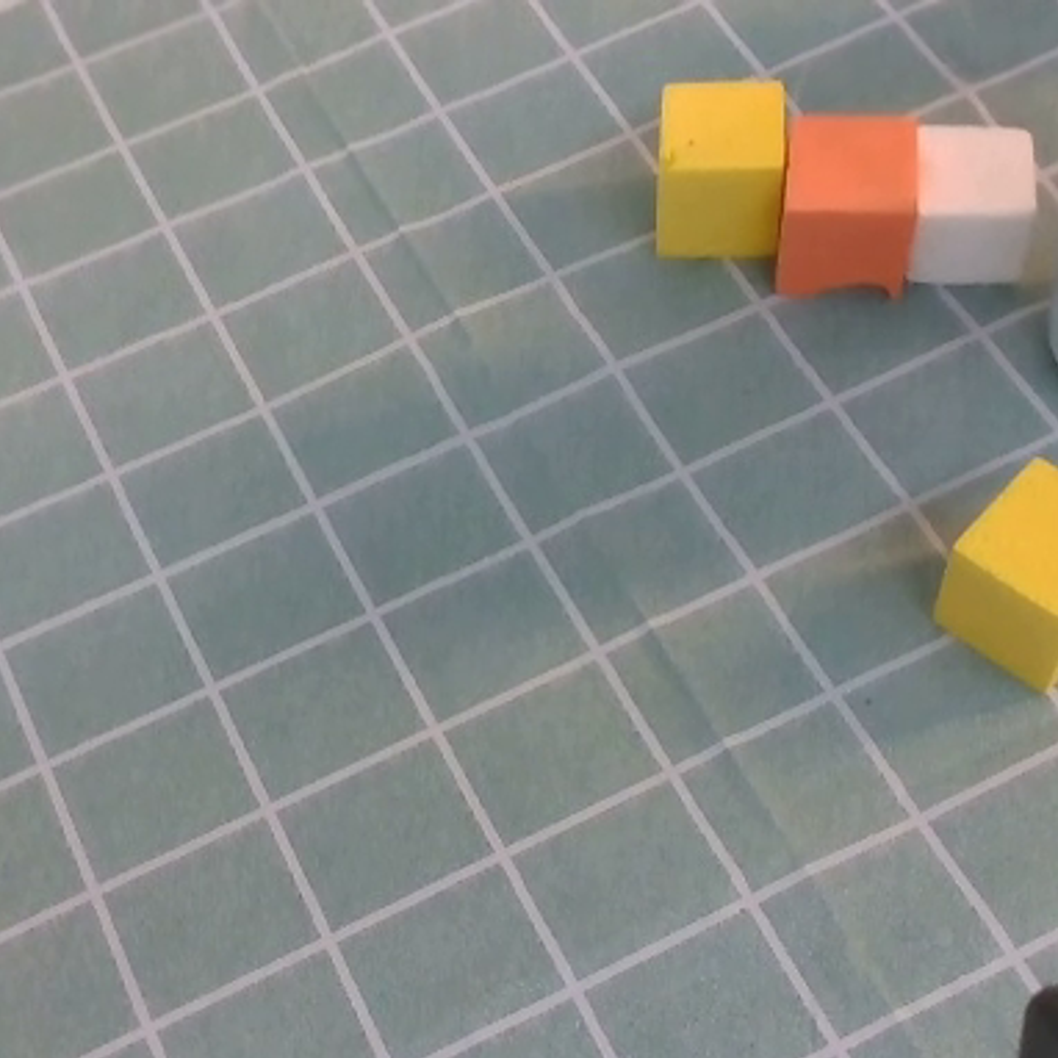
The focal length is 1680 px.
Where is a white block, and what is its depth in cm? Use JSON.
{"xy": [976, 173], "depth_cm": 47.1}
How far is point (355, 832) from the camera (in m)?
0.43
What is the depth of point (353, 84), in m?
0.56
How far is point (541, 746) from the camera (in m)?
0.44
